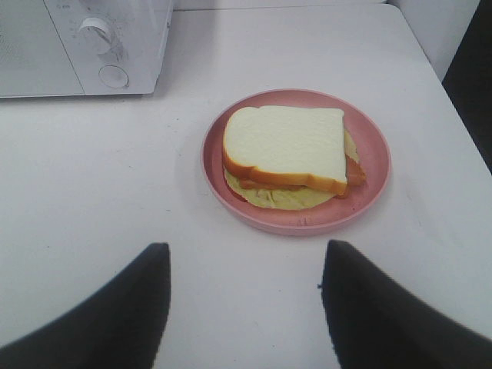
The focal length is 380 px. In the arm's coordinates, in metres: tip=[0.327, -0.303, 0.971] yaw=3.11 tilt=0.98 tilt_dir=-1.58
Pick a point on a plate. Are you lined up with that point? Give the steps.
Plate: at (335, 213)
Going straight down, the gripper lands: below the image
Gap right in the image ≈ 0.094 m
Gap up in the image ≈ 0.154 m
Image right, in the arm's axes = (cos(yaw), sin(yaw)) = (cos(3.11), sin(3.11)) = (-1.000, 0.032)
Image up, in the arm's axes = (-sin(yaw), cos(yaw)) = (-0.032, -1.000)
Move = gap right × image right + gap up × image up = 0.094 × (-1.000, 0.032) + 0.154 × (-0.032, -1.000) = (-0.099, -0.151) m
New position = tip + move = (0.327, -0.303) + (-0.099, -0.151) = (0.228, -0.454) m
Length of the move = √((-0.099)² + (-0.151)²) = 0.181 m
Lined up (within 0.02 m)? 0.181 ≥ 0.02, so no
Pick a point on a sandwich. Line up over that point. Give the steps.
Sandwich: at (290, 157)
Going straight down, the gripper lands: below the image
Gap right in the image ≈ 0.047 m
Gap up in the image ≈ 0.196 m
Image right, in the arm's axes = (cos(yaw), sin(yaw)) = (cos(3.11), sin(3.11)) = (-1.000, 0.032)
Image up, in the arm's axes = (-sin(yaw), cos(yaw)) = (-0.032, -1.000)
Move = gap right × image right + gap up × image up = 0.047 × (-1.000, 0.032) + 0.196 × (-0.032, -1.000) = (-0.053, -0.194) m
New position = tip + move = (0.327, -0.303) + (-0.053, -0.194) = (0.274, -0.497) m
Length of the move = √((-0.053)² + (-0.194)²) = 0.201 m
Already lined up (within 0.02 m)? 0.201 ≥ 0.02, so no
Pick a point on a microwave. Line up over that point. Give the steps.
Microwave: at (64, 46)
Going straight down, the gripper lands: below the image
Gap right in the image ≈ -0.214 m
Gap up in the image ≈ 0.345 m
Image right, in the arm's axes = (cos(yaw), sin(yaw)) = (cos(3.11), sin(3.11)) = (-1.000, 0.032)
Image up, in the arm's axes = (-sin(yaw), cos(yaw)) = (-0.032, -1.000)
Move = gap right × image right + gap up × image up = -0.214 × (-1.000, 0.032) + 0.345 × (-0.032, -1.000) = (0.203, -0.352) m
New position = tip + move = (0.327, -0.303) + (0.203, -0.352) = (0.530, -0.655) m
Length of the move = √(0.203² + (-0.352)²) = 0.406 m
Already lined up (within 0.02 m)? 0.406 ≥ 0.02, so no
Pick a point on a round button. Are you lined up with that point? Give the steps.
Round button: at (113, 76)
Going straight down, the gripper lands: below the image
Gap right in the image ≈ -0.169 m
Gap up in the image ≈ 0.344 m
Image right, in the arm's axes = (cos(yaw), sin(yaw)) = (cos(3.11), sin(3.11)) = (-1.000, 0.032)
Image up, in the arm's axes = (-sin(yaw), cos(yaw)) = (-0.032, -1.000)
Move = gap right × image right + gap up × image up = -0.169 × (-1.000, 0.032) + 0.344 × (-0.032, -1.000) = (0.158, -0.349) m
New position = tip + move = (0.327, -0.303) + (0.158, -0.349) = (0.485, -0.652) m
Length of the move = √(0.158² + (-0.349)²) = 0.383 m
Lined up (within 0.02 m)? 0.383 ≥ 0.02, so no
